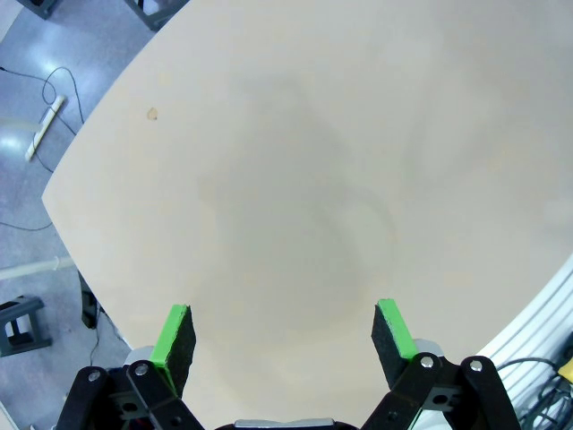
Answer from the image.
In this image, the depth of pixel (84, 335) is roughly 1.506 m.
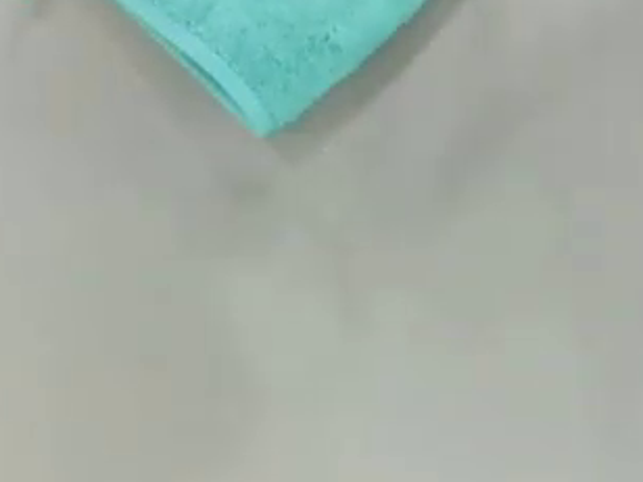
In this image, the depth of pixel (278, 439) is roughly 0.316 m.
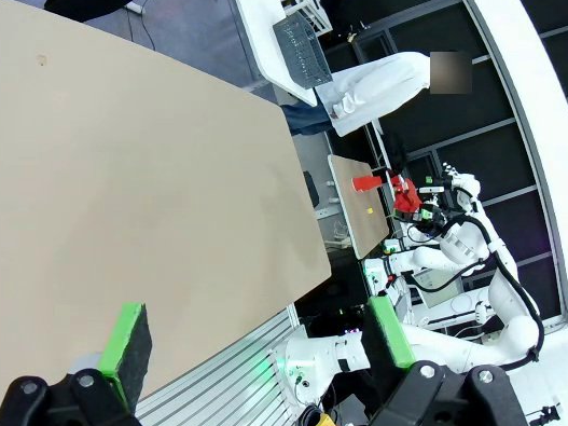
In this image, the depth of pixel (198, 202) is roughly 0.719 m.
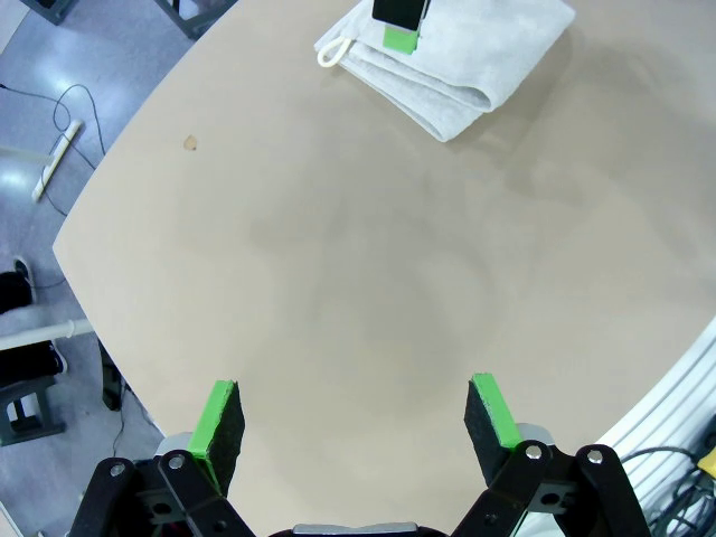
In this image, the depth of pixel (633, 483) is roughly 0.418 m.
